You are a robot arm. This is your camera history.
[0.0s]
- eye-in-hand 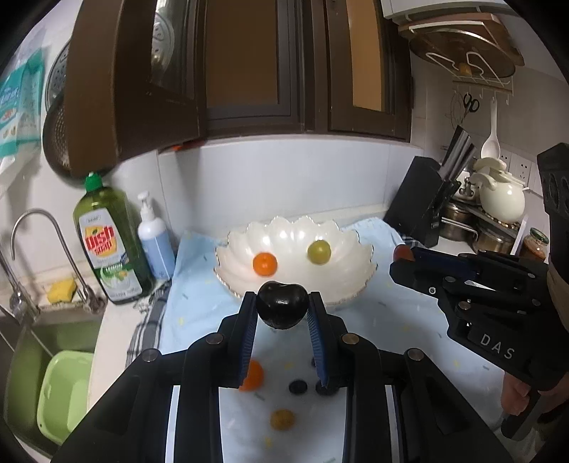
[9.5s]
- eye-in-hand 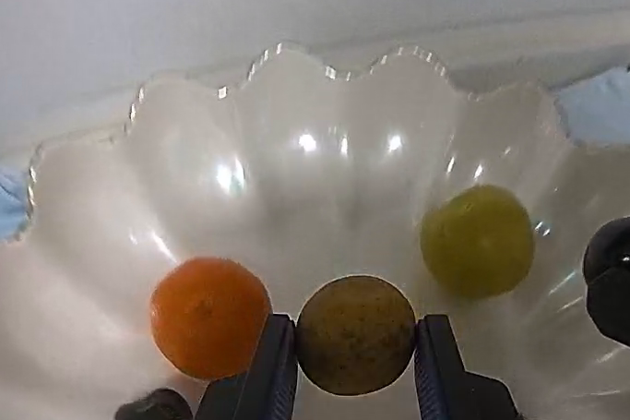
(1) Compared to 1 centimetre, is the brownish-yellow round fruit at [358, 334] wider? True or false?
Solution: true
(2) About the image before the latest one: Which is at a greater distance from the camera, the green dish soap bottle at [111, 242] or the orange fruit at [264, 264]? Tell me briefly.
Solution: Probably the orange fruit.
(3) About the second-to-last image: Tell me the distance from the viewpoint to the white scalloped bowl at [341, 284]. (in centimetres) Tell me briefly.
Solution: Somewhere near 38.1 centimetres.
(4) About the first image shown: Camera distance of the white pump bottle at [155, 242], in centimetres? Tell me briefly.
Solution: The depth is 35.7 centimetres.
